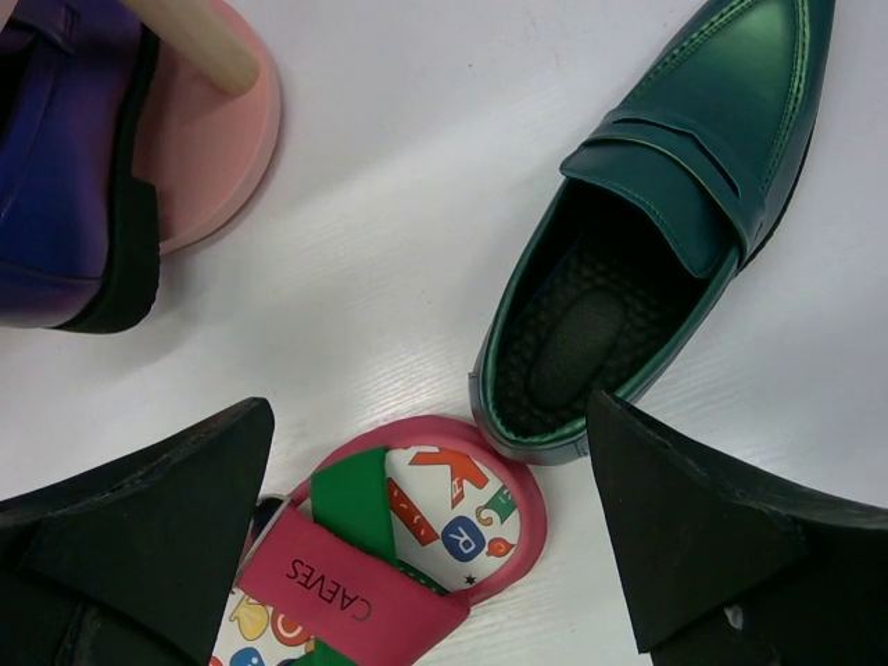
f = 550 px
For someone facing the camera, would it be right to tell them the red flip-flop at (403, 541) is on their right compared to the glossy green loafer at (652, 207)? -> yes
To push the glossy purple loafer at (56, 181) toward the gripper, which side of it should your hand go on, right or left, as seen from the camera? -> left
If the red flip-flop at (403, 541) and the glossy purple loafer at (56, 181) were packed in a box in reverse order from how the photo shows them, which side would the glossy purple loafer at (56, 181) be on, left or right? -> right
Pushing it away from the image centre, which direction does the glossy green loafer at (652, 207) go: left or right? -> right
